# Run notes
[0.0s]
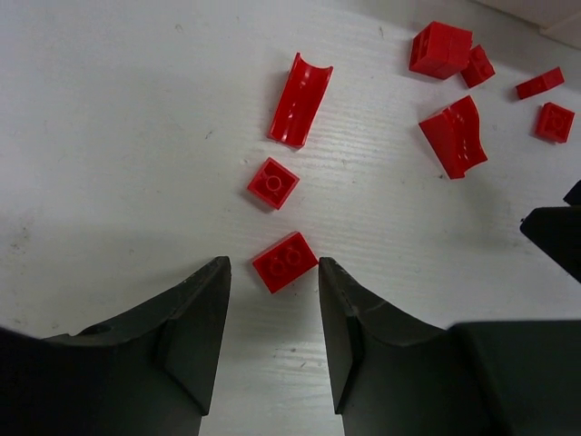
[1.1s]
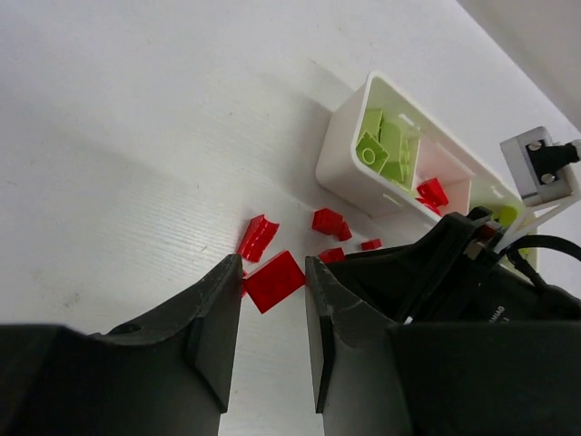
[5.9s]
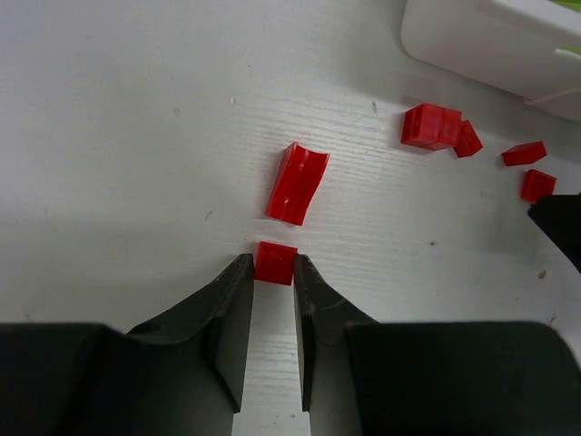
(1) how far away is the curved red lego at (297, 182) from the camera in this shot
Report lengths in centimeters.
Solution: The scene depth at the curved red lego at (297, 182) is 14.8cm.
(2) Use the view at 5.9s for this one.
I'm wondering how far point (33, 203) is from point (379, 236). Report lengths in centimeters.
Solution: Point (379, 236) and point (33, 203) sit about 14.8cm from each other.
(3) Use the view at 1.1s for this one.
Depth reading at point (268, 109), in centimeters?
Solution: Point (268, 109) has a depth from the camera of 30.4cm.
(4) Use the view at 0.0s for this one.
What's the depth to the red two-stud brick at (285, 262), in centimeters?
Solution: The red two-stud brick at (285, 262) has a depth from the camera of 14.9cm.
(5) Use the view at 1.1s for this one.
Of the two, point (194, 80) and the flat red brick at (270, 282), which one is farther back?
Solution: Comparing how far point (194, 80) and the flat red brick at (270, 282) are from the camera, the farther is point (194, 80).
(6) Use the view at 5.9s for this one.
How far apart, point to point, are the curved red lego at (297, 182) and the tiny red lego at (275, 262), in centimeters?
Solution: The 3D distance between the curved red lego at (297, 182) and the tiny red lego at (275, 262) comes to 3.5cm.
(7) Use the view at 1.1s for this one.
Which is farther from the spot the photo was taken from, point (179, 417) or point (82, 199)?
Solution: For point (179, 417) versus point (82, 199), the deeper object is point (82, 199).
